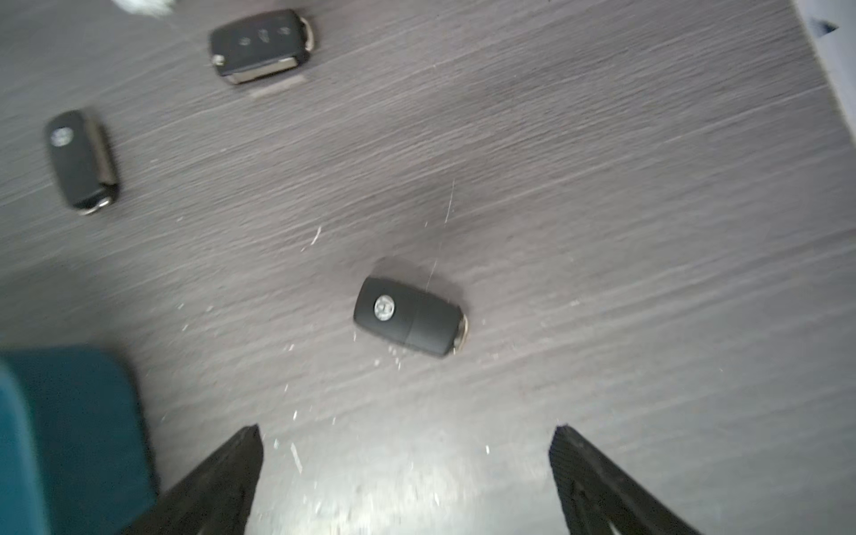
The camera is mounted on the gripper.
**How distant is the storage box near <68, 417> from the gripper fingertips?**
It measures 8.3 inches.

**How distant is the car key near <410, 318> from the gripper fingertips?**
It measures 3.5 inches.

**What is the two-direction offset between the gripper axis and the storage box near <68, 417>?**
Shift 7.7 inches left and 2.2 inches down.

